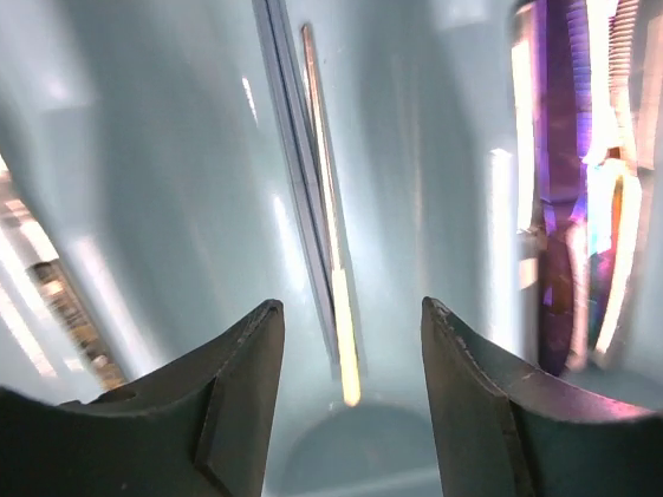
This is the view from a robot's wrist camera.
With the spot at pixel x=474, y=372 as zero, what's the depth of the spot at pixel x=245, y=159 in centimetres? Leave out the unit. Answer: 11.3
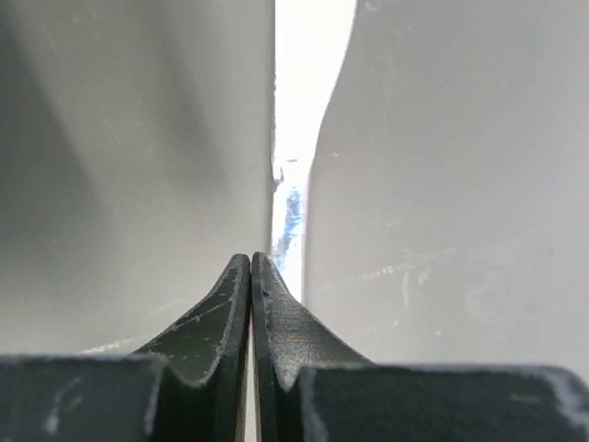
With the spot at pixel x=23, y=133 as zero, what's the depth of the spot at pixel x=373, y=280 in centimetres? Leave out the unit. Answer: 5.4
